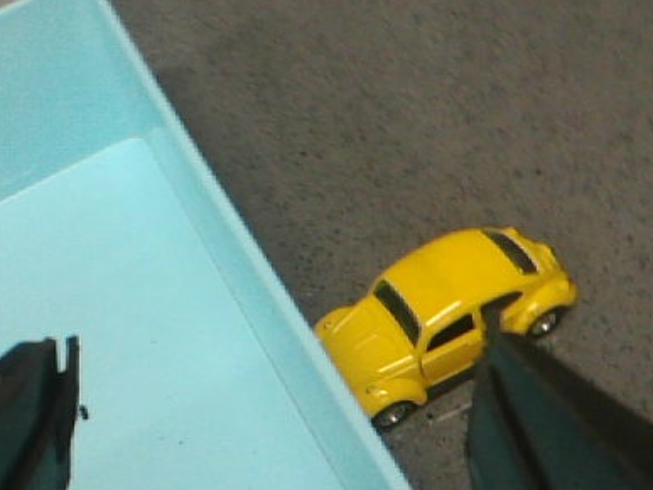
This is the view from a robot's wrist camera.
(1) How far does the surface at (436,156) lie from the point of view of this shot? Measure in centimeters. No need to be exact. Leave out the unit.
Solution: 40
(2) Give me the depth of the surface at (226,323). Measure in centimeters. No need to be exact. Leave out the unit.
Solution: 36
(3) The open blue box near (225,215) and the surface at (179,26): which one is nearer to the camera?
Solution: open blue box near (225,215)
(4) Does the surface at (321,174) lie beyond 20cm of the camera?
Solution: yes
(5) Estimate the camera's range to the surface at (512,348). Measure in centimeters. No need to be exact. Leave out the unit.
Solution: 10
